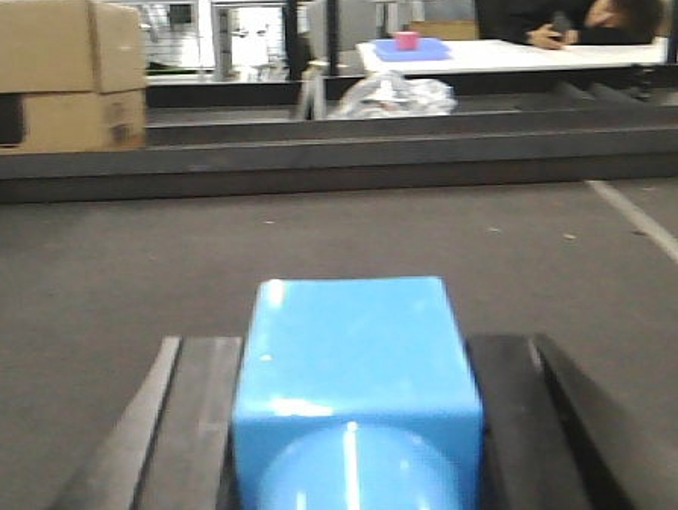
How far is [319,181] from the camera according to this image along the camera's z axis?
3.616 ft

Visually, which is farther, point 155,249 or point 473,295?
point 155,249

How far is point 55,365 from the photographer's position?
2.330 feet

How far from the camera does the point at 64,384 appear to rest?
0.681 meters

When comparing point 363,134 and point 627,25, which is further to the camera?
point 627,25

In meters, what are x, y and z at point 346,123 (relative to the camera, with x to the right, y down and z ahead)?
(0.013, -0.230, 1.302)

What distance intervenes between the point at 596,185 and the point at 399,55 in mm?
1321

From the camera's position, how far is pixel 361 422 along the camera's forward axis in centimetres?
8.6

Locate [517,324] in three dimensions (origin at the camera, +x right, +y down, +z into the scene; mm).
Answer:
(176, 67, 746)

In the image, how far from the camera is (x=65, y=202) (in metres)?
1.106

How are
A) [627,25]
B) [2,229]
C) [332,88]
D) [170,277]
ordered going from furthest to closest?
[627,25], [332,88], [2,229], [170,277]

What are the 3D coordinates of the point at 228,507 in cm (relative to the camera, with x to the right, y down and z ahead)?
(-1.2, 2.7, 8.5)

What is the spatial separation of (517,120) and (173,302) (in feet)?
2.474

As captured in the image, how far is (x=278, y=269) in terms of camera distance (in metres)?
0.873

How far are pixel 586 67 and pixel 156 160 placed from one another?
1427mm

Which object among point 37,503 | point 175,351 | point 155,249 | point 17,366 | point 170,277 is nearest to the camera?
point 175,351

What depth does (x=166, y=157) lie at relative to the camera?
1.078 meters

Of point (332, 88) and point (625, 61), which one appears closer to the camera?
point (332, 88)

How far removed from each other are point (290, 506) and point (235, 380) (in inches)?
0.84

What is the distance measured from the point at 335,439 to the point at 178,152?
1031 millimetres

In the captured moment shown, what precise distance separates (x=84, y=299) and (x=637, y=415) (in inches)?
22.09

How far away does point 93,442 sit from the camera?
1.979 feet

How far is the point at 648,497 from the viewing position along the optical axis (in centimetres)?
7.7
